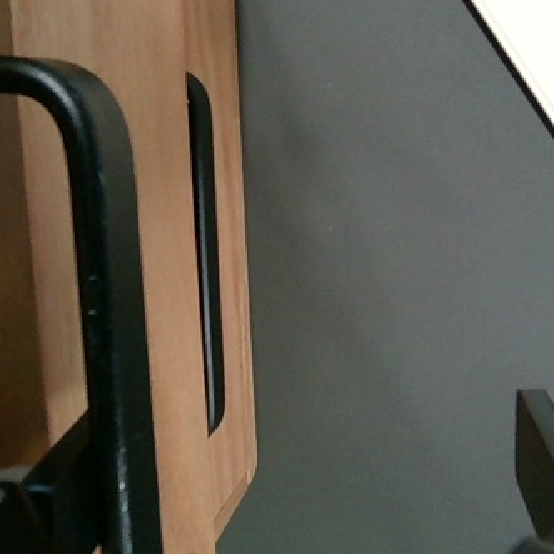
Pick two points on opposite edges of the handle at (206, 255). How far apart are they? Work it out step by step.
Actual size ≈ 15.6 cm
Edge pixels: (198, 78), (215, 428)
Size in the image = √((215 - 198)² + (428 - 78)²) = 350 px
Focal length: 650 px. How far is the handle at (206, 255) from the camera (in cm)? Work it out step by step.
Depth = focal length × actual size / size in the image = 650 × 15.6 / 350 = 29.0 cm
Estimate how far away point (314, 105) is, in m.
0.392
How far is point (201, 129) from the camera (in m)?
0.274
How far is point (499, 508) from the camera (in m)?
0.409
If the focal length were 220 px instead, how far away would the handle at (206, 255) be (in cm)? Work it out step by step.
Depth = focal length × actual size / size in the image = 220 × 15.6 / 350 = 9.8 cm
